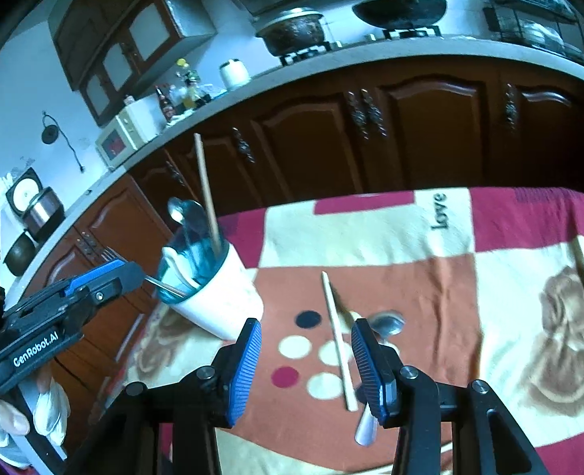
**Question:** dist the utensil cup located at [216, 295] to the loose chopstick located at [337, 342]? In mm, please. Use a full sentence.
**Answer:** Between the utensil cup located at [216, 295] and the loose chopstick located at [337, 342], the distance is 149 mm.

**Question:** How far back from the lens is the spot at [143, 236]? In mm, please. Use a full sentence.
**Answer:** The distance from the camera to the spot at [143, 236] is 1186 mm.

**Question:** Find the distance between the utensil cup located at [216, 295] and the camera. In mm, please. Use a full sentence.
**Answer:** The camera sees the utensil cup located at [216, 295] at a depth of 265 mm.

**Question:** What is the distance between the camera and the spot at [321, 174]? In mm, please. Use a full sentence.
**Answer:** The scene depth at the spot at [321, 174] is 792 mm.

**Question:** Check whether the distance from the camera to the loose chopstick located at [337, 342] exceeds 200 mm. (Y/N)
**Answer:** Y.

